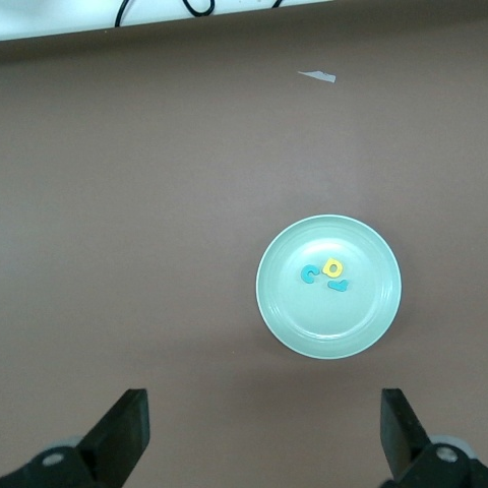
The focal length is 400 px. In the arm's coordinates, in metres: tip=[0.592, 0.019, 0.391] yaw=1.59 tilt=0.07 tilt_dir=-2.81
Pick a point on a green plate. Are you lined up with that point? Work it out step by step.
Green plate: at (277, 305)
Where the gripper would land: (290, 285)
Error right in the picture ≈ -0.019 m
Error up in the picture ≈ -0.028 m
Picture right, in the arm's axes = (cos(yaw), sin(yaw)) = (cos(1.59), sin(1.59)) = (-0.019, 1.000)
Picture up, in the arm's axes = (-sin(yaw), cos(yaw)) = (-1.000, -0.019)
Move = error right × picture right + error up × picture up = -0.019 × (-0.019, 1.000) + (-0.028) × (-1.000, -0.019) = (0.028, -0.018) m
Goal = tip + move = (0.592, 0.019) + (0.028, -0.018) = (0.620, 0.001) m
Length of the move = √(0.028² + (-0.018)²) = 0.033 m
Lined up (within 0.02 m)? 0.033 ≥ 0.02, so no
